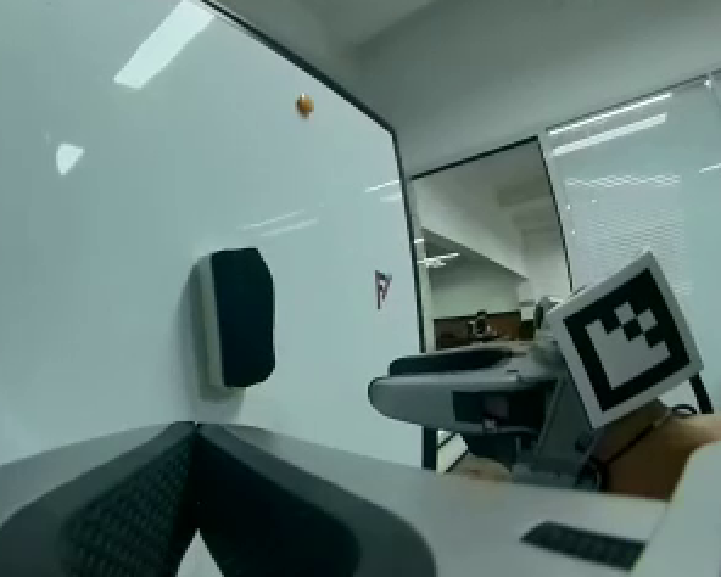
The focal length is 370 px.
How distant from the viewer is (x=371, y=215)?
590 millimetres

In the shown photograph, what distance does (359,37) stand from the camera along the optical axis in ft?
8.79

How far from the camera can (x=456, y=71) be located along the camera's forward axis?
258.5 centimetres

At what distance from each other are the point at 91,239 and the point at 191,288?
9.5 cm

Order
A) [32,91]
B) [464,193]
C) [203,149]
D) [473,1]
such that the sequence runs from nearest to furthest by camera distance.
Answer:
1. [32,91]
2. [203,149]
3. [473,1]
4. [464,193]

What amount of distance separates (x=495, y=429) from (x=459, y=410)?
0.03 m

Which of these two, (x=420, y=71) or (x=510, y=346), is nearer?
(x=510, y=346)

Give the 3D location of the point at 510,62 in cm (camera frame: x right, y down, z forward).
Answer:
(113.0, -146.5, 240.5)

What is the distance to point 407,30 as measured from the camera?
2674mm

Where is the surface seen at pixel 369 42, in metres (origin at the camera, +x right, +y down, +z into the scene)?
(0.213, -2.009, 2.818)

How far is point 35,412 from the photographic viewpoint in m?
0.16

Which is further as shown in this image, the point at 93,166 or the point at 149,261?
the point at 149,261

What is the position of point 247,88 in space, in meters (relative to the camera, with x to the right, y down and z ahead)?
(-0.114, -0.229, 0.372)

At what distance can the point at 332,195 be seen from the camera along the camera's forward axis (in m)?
0.50

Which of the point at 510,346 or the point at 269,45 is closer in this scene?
the point at 510,346

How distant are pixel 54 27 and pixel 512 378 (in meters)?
0.41

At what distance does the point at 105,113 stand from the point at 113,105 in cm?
1.1

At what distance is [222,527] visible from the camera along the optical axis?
0.293 ft

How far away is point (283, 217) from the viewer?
399mm

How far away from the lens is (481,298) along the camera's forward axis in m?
5.11

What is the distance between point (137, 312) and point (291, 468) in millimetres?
209

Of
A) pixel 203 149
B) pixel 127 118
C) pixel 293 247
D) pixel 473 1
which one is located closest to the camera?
pixel 127 118

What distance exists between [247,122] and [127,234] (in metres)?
0.20
